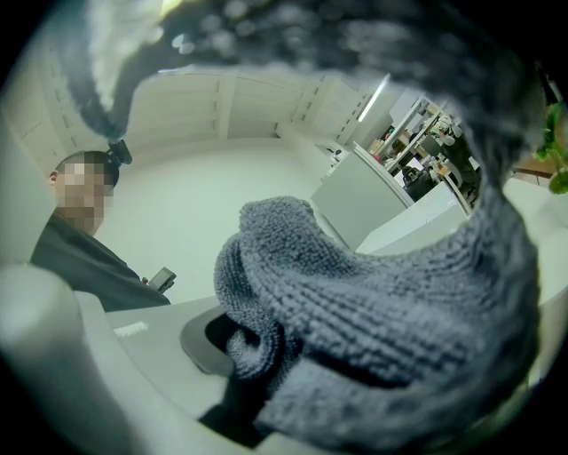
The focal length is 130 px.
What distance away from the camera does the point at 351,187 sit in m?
0.828

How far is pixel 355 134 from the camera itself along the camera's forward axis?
105.86 inches

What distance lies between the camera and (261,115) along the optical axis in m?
1.473

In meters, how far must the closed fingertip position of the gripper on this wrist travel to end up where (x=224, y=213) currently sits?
0.864

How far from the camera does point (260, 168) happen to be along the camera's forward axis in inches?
48.92

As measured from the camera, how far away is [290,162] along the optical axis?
4.898ft

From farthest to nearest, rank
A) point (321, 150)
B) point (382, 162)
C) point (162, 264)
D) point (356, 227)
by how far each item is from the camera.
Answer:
1. point (382, 162)
2. point (321, 150)
3. point (356, 227)
4. point (162, 264)

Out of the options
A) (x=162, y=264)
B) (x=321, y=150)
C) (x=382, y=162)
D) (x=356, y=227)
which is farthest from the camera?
(x=382, y=162)

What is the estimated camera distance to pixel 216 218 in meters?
0.825

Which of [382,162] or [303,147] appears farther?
[382,162]

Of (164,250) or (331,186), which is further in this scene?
(331,186)

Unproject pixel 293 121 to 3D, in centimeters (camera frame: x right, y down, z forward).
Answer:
(14.6, -163.3, 180.2)

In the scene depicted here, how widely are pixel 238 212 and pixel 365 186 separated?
864mm

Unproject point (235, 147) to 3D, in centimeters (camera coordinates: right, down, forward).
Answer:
(-53.2, -86.0, 131.1)

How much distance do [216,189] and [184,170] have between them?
37.1 cm

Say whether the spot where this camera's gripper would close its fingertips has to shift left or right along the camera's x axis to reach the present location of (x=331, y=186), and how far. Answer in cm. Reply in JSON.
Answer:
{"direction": "right", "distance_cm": 35.1}

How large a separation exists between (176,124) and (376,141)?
11.007ft

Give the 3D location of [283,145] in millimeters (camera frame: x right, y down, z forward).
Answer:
(-6, -1097, 1686)

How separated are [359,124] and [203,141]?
10.984ft

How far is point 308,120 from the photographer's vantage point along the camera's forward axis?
6.181 ft

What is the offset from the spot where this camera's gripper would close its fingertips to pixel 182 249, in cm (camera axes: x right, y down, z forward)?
(-56.9, 8.4, 54.3)

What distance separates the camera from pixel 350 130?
2.628 metres

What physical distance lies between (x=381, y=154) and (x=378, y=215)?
2.670 metres

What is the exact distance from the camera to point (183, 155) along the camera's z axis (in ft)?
3.290

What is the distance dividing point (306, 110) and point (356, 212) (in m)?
1.971

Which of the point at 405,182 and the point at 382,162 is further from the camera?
the point at 382,162

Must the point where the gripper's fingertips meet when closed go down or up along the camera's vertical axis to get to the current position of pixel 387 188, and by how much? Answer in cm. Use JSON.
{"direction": "up", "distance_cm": 27.1}
